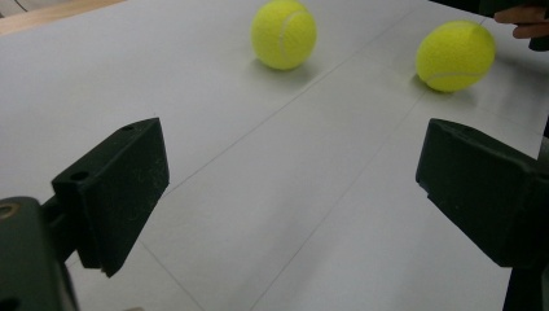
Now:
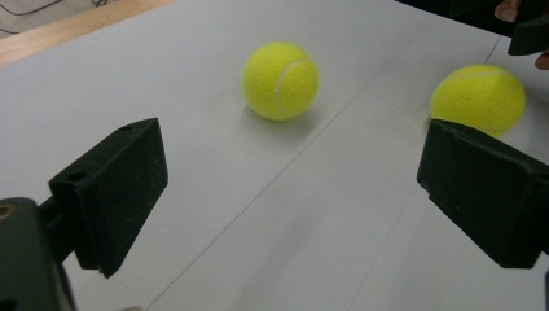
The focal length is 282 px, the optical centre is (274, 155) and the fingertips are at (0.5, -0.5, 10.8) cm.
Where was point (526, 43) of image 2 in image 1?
[491, 3]
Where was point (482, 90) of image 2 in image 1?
[457, 37]
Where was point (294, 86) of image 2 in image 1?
[296, 32]
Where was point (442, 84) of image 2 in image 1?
[424, 40]
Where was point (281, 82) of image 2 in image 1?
[285, 28]
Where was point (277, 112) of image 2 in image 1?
[281, 57]
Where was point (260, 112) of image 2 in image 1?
[267, 60]
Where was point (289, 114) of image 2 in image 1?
[292, 62]
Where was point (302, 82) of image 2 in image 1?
[302, 29]
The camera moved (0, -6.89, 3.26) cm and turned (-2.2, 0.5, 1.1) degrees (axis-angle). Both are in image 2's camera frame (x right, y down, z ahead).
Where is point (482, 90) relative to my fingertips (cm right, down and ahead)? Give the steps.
Same point in image 1: (457, 37)
Lens distortion: small
Without the rotation = (457, 37) rotated by (2.2, -0.5, -1.1) degrees = (454, 21)
Parallax in y = 21 - 90 = -69 px
Pixels from centre = 21 - 155 = -134 px
Depth = (focal length * move down - pixels from centre * move ahead) / parallax = (282 * (-6.89) - (-134) * 3.26) / (-69) = (-1942.98 - (-436.84)) / (-69) = -1506.14 / (-69) = 21.8 cm
Right of the camera: about 16.3 cm
Down from the camera: about -5.1 cm
From the fingertips = (right, down, depth) - fingertips = (16.3, -5.1, 21.8) - (0.5, -0.5, 10.8) = (15.8, -4.6, 11.0) cm
Between the fingers? no
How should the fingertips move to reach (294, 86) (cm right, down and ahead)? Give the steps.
Same point in image 1: (296, 32)
Lens distortion: small
Without the rotation = (296, 32) rotated by (2.2, -0.5, -1.1) degrees = (291, 19)
Parallax in y = 19 - 86 = -67 px
Pixels from centre = 19 - 155 = -136 px
Depth = (focal length * move down - pixels from centre * move ahead) / parallax = (282 * (-6.89) - (-136) * 3.26) / (-67) = (-1942.98 - (-443.36)) / (-67) = -1499.62 / (-67) = 22.4 cm
Right of the camera = (x - centre x) * depth / focal length = (294 - 274) * 22.4 / 282 = 1.6 cm
Down from the camera = (y - centre y) * depth / focal length = (86 - 155) * 22.4 / 282 = -5.5 cm
From the fingertips = (right, down, depth) - fingertips = (1.6, -5.5, 22.4) - (0.5, -0.5, 10.8) = (1.1, -5.0, 11.6) cm
Between the fingers? no
